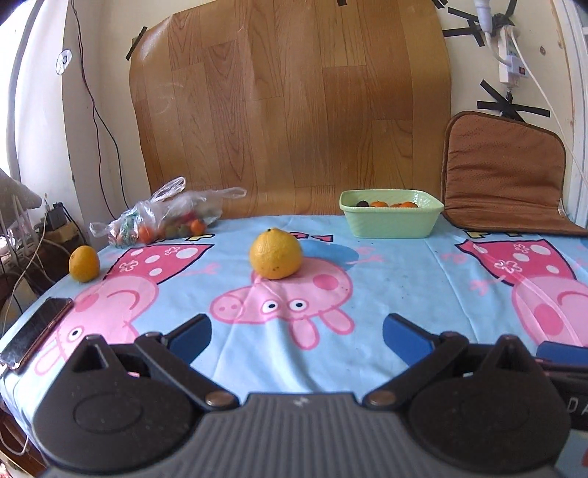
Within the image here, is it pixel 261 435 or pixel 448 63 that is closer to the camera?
pixel 261 435

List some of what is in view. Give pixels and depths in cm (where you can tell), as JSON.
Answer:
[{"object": "brown cushion", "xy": [505, 172], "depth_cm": 47.1}, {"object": "light green bowl", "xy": [391, 217], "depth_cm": 39.4}, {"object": "smaller orange", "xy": [83, 263], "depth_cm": 35.5}, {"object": "wood-pattern sheet", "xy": [290, 121], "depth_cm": 52.8}, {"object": "phone", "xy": [35, 336]}, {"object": "large yellow-orange citrus fruit", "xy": [276, 253], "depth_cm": 31.4}]

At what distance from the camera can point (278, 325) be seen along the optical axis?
249 mm

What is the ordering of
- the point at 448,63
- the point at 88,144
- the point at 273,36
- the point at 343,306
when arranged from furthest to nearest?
the point at 88,144 > the point at 273,36 > the point at 448,63 > the point at 343,306

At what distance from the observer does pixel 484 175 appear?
0.489 metres

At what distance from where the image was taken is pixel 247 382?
0.197 metres

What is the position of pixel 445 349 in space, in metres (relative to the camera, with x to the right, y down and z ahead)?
(0.047, 0.031, 0.077)

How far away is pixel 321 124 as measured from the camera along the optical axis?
518 mm

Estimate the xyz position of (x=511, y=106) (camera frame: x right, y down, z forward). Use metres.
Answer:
(0.475, -0.331, 0.412)

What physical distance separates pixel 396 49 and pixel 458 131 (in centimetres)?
21.4

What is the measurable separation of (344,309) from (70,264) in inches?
17.71

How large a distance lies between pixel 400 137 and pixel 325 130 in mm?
160

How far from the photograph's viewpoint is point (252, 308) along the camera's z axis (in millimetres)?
285

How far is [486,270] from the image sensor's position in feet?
0.969

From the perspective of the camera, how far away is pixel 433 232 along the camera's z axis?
0.423 m

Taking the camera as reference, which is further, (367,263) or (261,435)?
(367,263)

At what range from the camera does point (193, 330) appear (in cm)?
11.0

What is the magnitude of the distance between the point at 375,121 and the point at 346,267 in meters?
0.336
